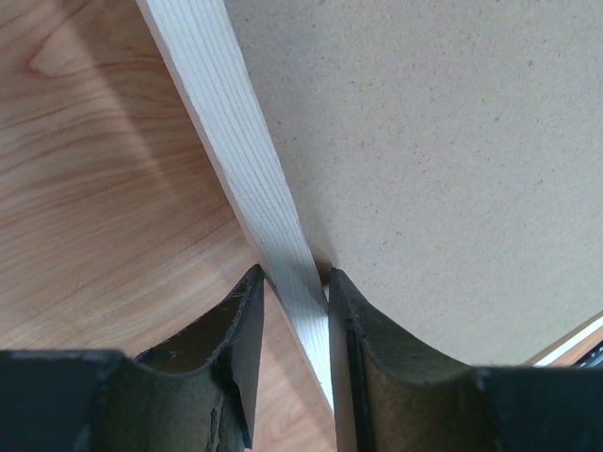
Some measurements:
depth from camera for the surface at <257, 58>
Answer in inches. No need to be exact. -> 5 inches
Say how far the surface at <206, 163> is from the surface at <462, 155>. Answer in inches. No need to be exact. -> 4 inches
Under 2.4 inches from the camera, the surface at <206, 163>? Answer yes or no. -> no
please estimate depth for the surface at <405, 220>
Answer in inches. No need to be exact. -> 7 inches
